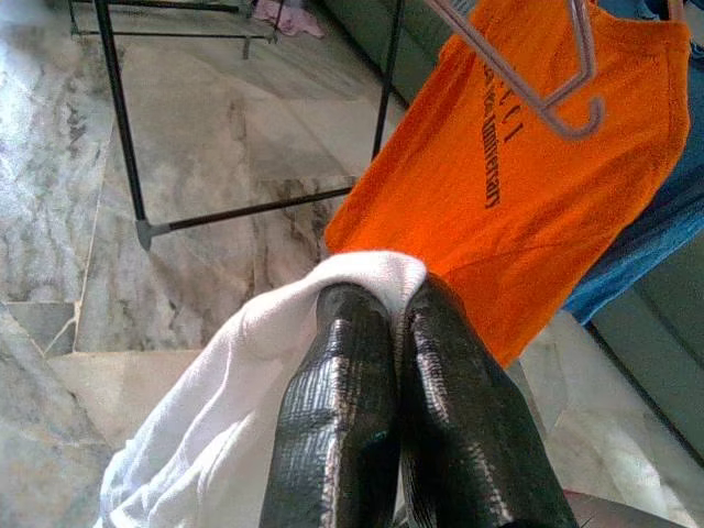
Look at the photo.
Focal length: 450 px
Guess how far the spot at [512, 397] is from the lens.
Roughly 0.064 meters.

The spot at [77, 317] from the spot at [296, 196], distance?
0.537 meters or so.

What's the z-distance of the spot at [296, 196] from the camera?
It's 1.095 meters away.

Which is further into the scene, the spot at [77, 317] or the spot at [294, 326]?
The spot at [77, 317], it's more distant.

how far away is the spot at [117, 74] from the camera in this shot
About 0.694 meters from the camera.

